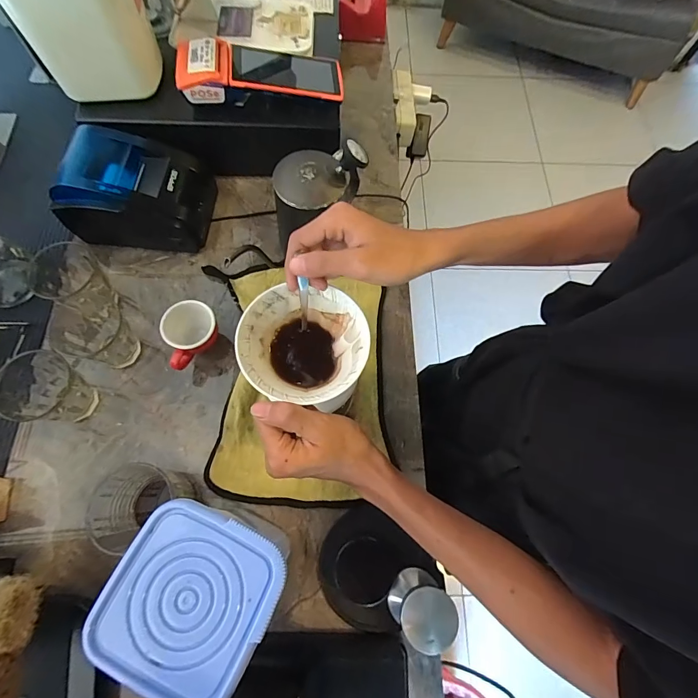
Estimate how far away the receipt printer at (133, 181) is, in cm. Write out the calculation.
Edge pixels: (57, 171), (213, 216)
Actual size ≈ 22.6 cm
Apparent size = √((213 − 57)² + (216 − 171)²) = 162 px
Focal length ≈ 380 px
Distance from the camera = focal length × actual size / apparent size = 380 × 22.6 / 162 = 53.0 cm
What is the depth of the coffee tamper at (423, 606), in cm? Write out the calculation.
Edge pixels: (394, 581), (452, 645)
Actual size ≈ 8.7 cm
Apparent size = √((452 − 394)² + (645 − 581)²) = 86 px
Distance from the camera = focal length × actual size / apparent size = 380 × 8.7 / 86 = 38.4 cm
